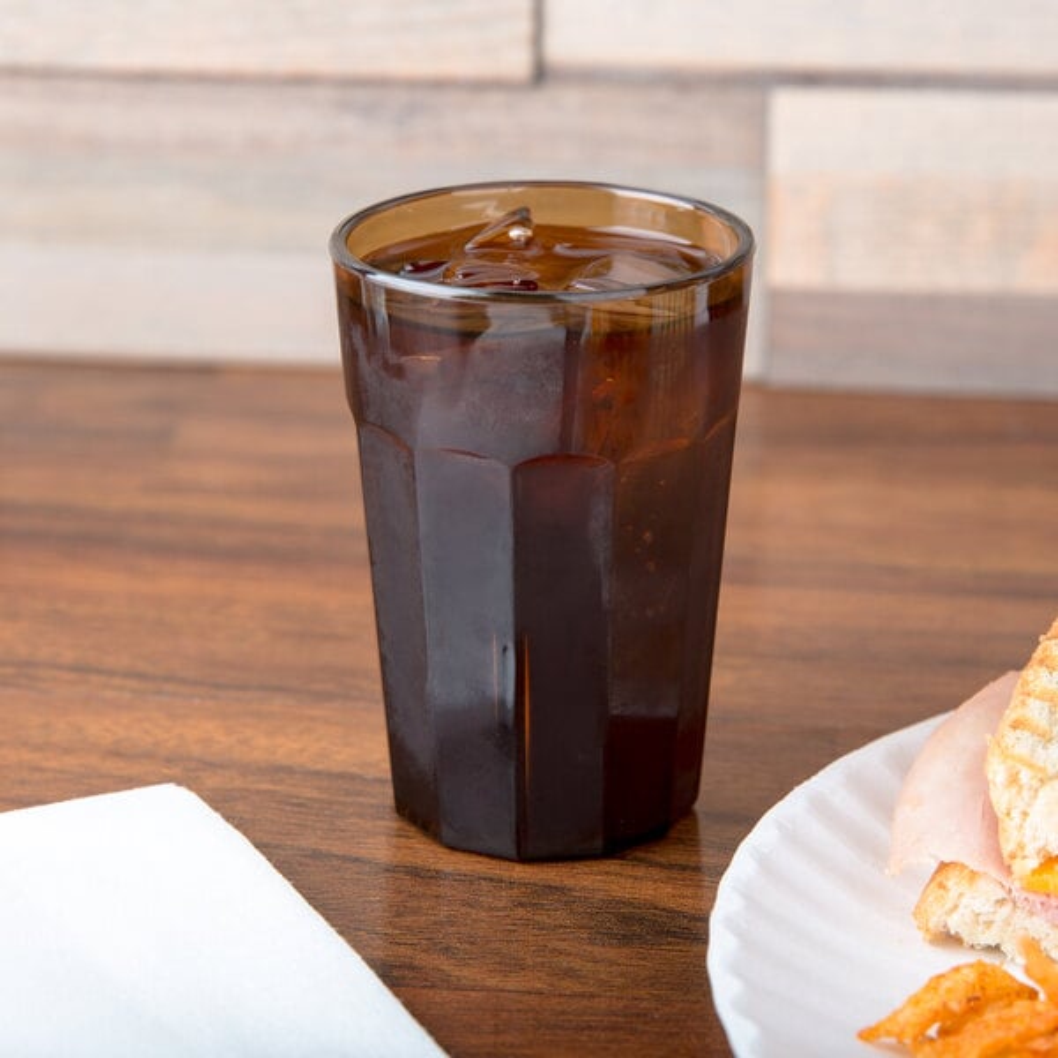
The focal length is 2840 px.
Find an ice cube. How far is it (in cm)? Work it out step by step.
Pixel: (630, 270)
Endpoints: (568, 283), (686, 261)
Size in pixels = √((686 − 568)² + (283 − 261)²) = 120 px
Physical size ≈ 2.1 cm
Depth = focal length × physical size / size in pixels = 2840 × 2.1 / 120 = 49.7 cm
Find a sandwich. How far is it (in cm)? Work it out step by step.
Pixel: (988, 815)
Endpoints: (970, 946), (1055, 621)
Size in pixels = √((1055 − 970)² + (946 − 621)²) = 336 px
Physical size ≈ 5.7 cm
Depth = focal length × physical size / size in pixels = 2840 × 5.7 / 336 = 48.2 cm
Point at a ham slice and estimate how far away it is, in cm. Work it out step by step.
Pixel: (953, 792)
Endpoints: (933, 863), (1002, 676)
Size in pixels = √((1002 − 933)² + (863 − 676)²) = 199 px
Physical size ≈ 3.5 cm
Depth = focal length × physical size / size in pixels = 2840 × 3.5 / 199 = 49.9 cm
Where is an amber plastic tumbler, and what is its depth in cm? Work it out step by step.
Pixel: (543, 521)
Endpoints: (543, 182), (549, 854)
Size in pixels = √((549 − 543)² + (854 − 182)²) = 672 px
Physical size ≈ 12.0 cm
Depth = focal length × physical size / size in pixels = 2840 × 12.0 / 672 = 50.7 cm
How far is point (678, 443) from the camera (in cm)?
50.1
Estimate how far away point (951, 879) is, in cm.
48.1
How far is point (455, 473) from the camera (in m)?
0.498
